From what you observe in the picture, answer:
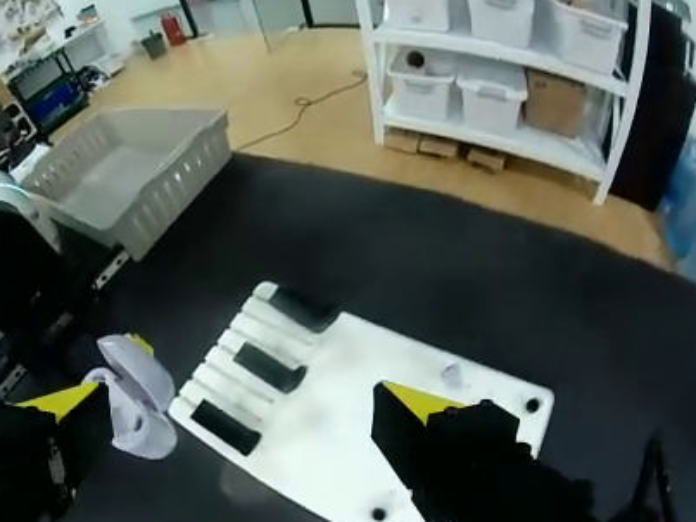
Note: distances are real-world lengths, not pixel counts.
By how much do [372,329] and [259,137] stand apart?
1836mm

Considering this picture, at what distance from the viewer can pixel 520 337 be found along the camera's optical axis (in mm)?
303

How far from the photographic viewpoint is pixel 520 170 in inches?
62.13

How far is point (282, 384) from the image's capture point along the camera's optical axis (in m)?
0.274

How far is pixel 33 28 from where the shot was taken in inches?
86.00

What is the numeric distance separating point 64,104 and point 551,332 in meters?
4.125

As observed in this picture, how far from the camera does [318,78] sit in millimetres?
2314

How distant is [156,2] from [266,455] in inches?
191.77

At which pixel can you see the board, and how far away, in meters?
(344,438), 0.259 meters

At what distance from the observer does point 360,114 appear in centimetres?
195.9

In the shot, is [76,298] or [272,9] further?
[272,9]

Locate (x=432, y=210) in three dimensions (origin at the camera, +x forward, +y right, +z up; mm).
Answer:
(408, 98, 57)

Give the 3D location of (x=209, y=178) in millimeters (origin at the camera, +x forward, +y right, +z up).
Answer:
(473, -188, 116)

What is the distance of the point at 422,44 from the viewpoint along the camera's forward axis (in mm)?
1262

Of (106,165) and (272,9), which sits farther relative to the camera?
(272,9)

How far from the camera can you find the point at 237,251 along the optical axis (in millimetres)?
391

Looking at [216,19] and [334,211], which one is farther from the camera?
[216,19]

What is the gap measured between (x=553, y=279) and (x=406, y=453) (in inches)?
12.59

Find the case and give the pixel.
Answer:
(132, 393)
